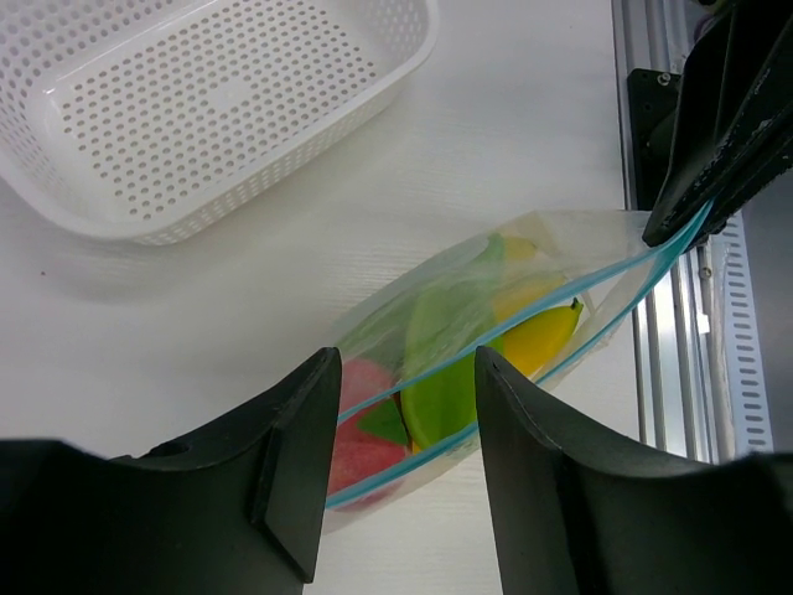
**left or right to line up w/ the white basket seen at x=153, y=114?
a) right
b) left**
b

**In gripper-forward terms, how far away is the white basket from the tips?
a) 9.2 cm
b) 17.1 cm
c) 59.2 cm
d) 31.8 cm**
d

